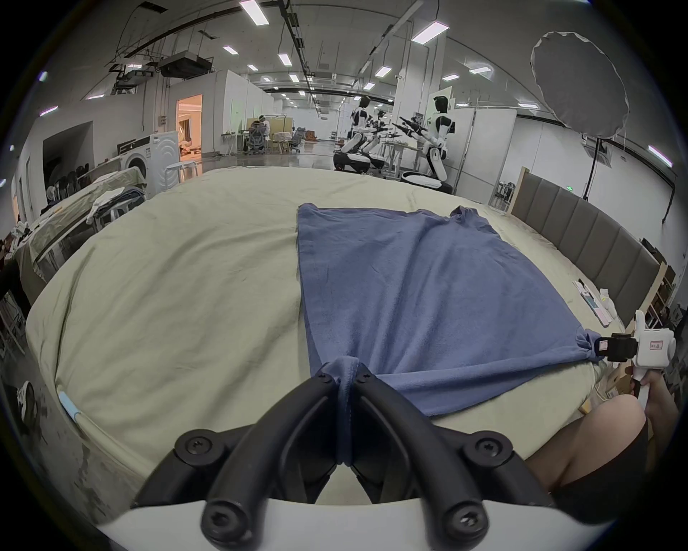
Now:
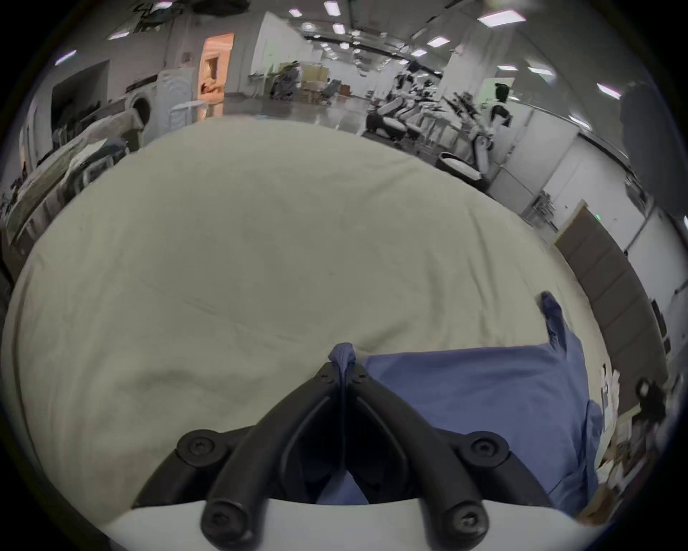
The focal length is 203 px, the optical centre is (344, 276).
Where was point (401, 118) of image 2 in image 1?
[364, 151]
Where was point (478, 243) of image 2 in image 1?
[414, 208]
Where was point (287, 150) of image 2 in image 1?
[281, 181]
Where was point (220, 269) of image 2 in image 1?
[264, 218]
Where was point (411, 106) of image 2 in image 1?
[371, 139]
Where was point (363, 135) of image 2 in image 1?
[333, 171]
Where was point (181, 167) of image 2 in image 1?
[216, 192]
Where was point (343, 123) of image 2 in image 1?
[314, 166]
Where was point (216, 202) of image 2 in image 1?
[250, 202]
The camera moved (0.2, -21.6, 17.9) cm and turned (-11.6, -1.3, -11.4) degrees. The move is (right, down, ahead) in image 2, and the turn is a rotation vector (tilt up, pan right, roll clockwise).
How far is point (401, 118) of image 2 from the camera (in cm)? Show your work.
In image 1: (364, 151)
Lens distortion: too large to triangulate
Estimated depth ≈ 363.6 cm
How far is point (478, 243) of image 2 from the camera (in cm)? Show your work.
In image 1: (414, 208)
Lens distortion: too large to triangulate
Estimated depth ≈ 37.4 cm
